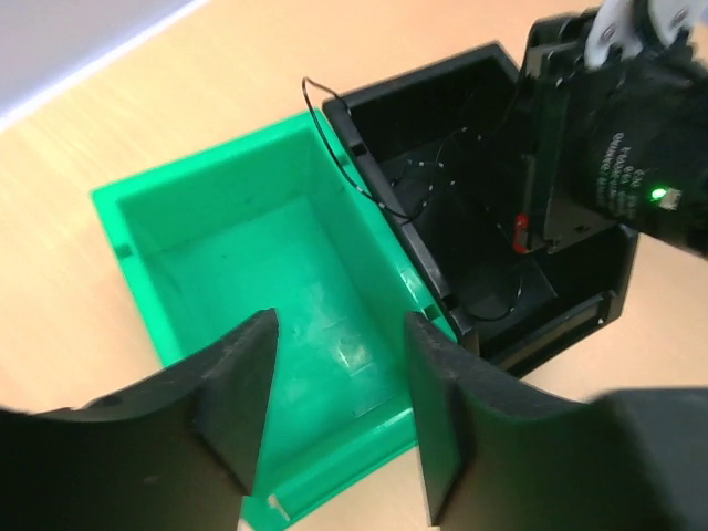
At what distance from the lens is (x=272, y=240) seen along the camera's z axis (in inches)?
11.07

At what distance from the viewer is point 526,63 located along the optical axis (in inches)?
6.95

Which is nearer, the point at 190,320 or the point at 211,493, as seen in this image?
the point at 211,493

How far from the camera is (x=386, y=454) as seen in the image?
217 millimetres

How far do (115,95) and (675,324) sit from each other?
16.76 inches

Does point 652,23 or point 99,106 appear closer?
point 652,23

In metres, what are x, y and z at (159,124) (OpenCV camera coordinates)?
(-0.137, -0.103, 0.299)

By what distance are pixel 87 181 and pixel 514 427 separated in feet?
1.03

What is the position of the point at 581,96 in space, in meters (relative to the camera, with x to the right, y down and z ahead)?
(0.083, -0.064, 0.158)

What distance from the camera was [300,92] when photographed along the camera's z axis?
32.0cm

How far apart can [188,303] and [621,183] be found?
0.23 m

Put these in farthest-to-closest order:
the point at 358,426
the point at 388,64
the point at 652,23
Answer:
1. the point at 388,64
2. the point at 358,426
3. the point at 652,23

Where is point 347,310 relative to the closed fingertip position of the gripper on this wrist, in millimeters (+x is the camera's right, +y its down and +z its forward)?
(0, 8, 125)

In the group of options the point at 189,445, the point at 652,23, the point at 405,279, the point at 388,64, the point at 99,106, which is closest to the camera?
the point at 189,445

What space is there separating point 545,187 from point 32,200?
301 mm

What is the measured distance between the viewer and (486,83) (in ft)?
0.92

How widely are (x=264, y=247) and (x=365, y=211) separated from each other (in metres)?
0.09

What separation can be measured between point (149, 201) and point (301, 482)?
0.528ft

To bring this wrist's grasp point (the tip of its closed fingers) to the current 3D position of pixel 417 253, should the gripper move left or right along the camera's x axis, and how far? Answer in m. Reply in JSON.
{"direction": "right", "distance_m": 0.036}

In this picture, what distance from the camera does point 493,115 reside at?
0.948 ft

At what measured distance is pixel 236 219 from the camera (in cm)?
27.7

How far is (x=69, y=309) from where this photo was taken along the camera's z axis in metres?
0.26

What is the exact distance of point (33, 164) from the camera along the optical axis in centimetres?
28.0

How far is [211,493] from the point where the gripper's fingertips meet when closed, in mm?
76

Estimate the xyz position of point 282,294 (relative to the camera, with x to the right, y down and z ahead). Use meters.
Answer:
(-0.047, 0.014, 0.272)

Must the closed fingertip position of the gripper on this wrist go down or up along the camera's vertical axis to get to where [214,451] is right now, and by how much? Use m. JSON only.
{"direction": "down", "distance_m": 0.018}
